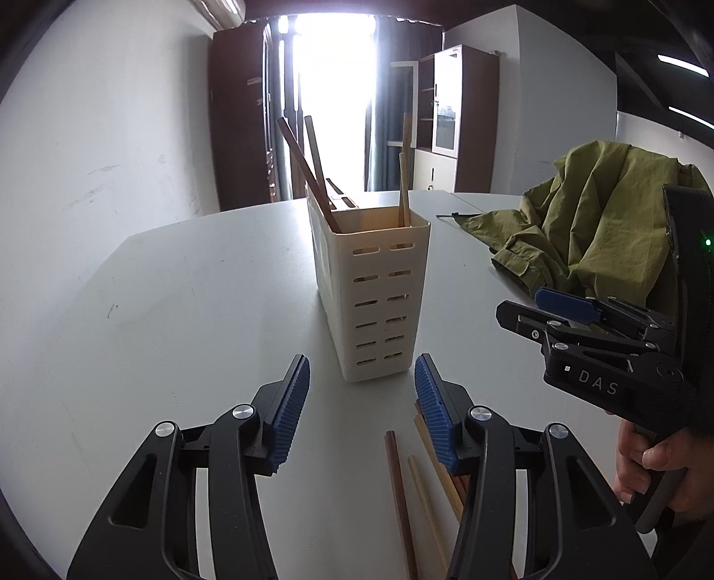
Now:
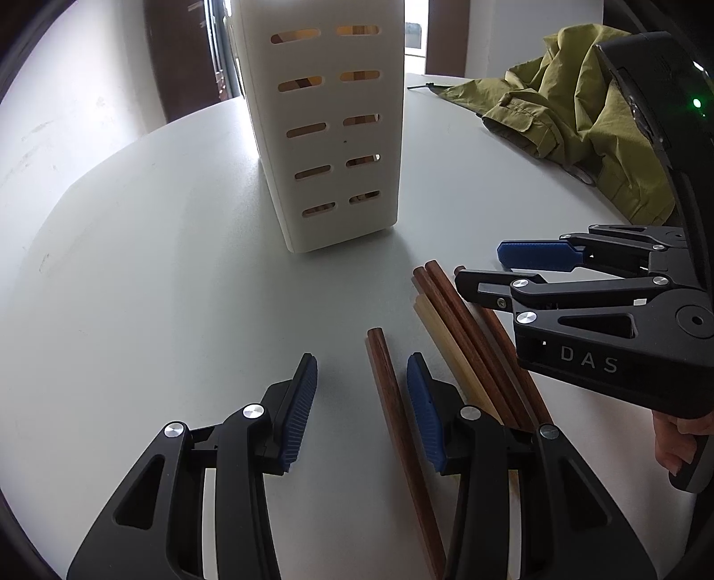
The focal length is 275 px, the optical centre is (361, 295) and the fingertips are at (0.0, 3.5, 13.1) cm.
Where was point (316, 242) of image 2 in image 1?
[361, 376]
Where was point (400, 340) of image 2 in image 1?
[405, 441]
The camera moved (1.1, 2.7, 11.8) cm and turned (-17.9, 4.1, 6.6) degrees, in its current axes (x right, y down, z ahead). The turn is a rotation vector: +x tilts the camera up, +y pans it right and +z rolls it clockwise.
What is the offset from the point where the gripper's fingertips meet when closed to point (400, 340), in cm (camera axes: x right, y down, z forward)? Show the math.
Same point in image 1: (405, 441)
Lens distortion: too large to triangulate
Depth ≈ 13.4 cm
Right of the camera = (x − centre x) × depth ÷ focal length = (400 − 361) × 13.4 ÷ 275 = 1.9 cm
Down from the camera = (y − centre y) × depth ÷ focal length = (340 − 295) × 13.4 ÷ 275 = 2.2 cm
From the fingertips = (right, down, depth) − fingertips = (1.9, 2.2, 13.4) − (0.0, 3.5, 13.1) = (1.9, -1.3, 0.3) cm
Between the fingers? maybe
